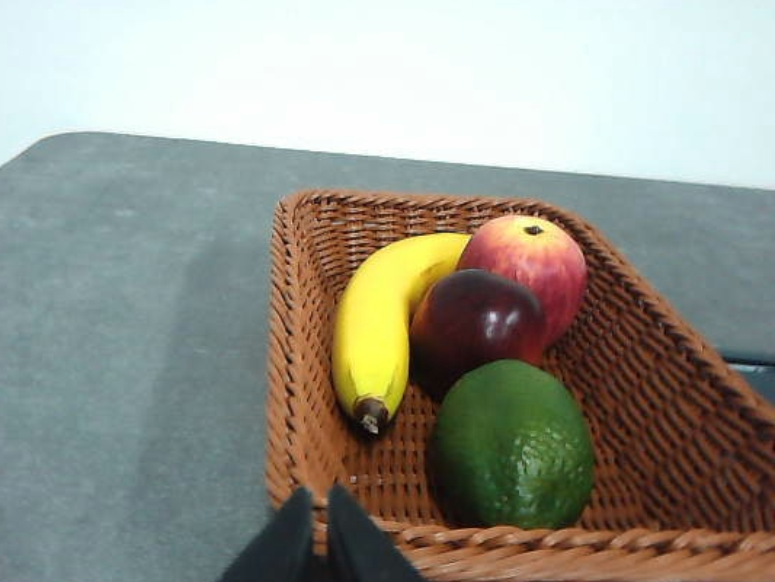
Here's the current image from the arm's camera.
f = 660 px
Question: Because of the red-orange apple, which side of the frame is the risky lane, left or right?
Answer: Right

Question: Suppose a hand passes sideways just in front of the lens, blocking the red-orange apple earlier than the banana. From which side, left or right, did it enter?
Answer: Right

